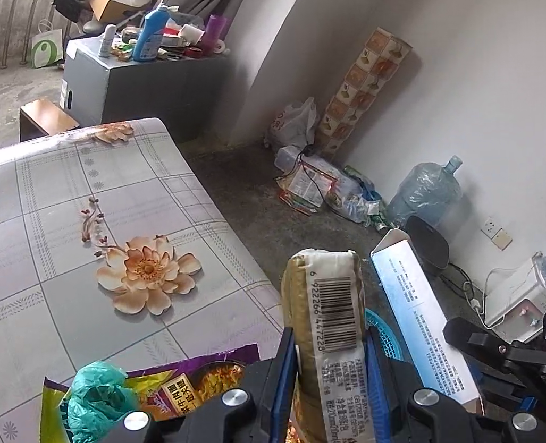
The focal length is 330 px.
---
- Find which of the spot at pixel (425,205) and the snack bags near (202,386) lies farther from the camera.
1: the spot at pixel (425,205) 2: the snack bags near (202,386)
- 1
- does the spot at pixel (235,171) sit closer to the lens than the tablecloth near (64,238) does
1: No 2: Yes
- 1
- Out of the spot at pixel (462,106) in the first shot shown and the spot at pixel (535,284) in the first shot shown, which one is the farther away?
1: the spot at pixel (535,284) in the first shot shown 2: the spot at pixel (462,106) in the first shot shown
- 2
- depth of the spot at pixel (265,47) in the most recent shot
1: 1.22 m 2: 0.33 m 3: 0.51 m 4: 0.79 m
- 1
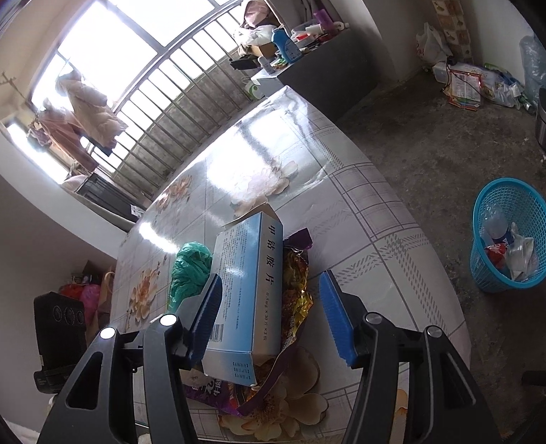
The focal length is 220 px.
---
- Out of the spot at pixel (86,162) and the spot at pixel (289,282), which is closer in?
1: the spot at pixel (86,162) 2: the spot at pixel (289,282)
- 2
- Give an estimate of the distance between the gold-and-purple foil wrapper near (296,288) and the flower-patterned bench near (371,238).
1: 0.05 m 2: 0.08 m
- 2
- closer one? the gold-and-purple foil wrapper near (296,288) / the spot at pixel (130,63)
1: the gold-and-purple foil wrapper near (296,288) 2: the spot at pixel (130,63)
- 1
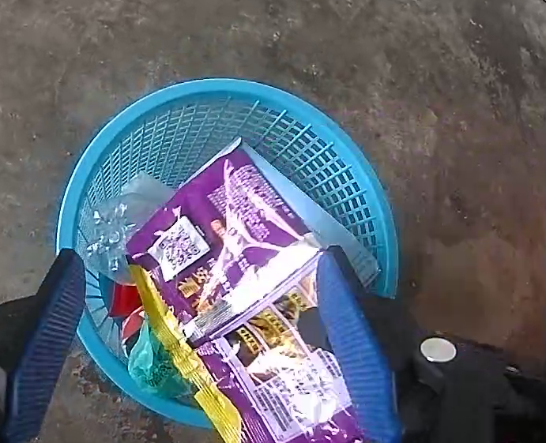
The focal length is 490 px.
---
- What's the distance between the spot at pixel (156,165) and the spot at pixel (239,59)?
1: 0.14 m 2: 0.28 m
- 2
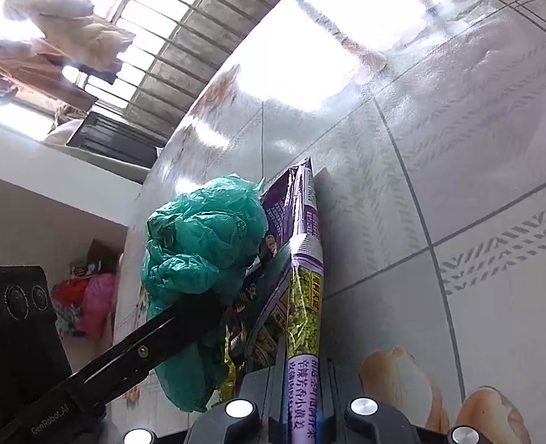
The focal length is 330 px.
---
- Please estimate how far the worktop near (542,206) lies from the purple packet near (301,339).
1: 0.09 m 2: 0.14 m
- 1
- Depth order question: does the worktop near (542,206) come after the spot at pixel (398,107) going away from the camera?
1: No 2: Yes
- 1
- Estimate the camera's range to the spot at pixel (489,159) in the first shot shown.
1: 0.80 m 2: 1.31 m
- 2
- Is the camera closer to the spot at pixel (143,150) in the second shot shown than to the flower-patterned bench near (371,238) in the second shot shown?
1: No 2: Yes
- 1
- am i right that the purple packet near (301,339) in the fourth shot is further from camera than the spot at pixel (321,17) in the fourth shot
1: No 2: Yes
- 1
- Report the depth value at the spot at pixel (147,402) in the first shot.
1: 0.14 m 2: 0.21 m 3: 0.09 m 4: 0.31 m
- 2
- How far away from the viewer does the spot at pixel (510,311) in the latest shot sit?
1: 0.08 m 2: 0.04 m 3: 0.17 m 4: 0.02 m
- 1
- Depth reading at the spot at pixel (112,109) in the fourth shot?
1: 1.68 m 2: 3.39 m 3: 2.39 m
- 3
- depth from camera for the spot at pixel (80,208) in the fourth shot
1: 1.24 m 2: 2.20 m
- 1
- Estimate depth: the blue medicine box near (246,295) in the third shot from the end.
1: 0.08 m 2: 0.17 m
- 2
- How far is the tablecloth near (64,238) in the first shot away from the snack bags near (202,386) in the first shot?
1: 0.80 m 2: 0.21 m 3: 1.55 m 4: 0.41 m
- 2
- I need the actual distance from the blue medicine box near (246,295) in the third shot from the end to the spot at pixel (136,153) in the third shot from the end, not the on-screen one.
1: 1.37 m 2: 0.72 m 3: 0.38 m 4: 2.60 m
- 4
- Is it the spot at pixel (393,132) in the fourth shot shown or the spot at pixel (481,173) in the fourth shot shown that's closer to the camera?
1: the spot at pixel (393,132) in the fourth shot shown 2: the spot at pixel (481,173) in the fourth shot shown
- 2
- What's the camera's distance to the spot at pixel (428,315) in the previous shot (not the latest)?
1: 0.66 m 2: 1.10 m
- 1
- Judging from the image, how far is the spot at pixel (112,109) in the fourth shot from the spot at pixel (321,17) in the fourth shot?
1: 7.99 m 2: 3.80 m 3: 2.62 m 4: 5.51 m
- 3
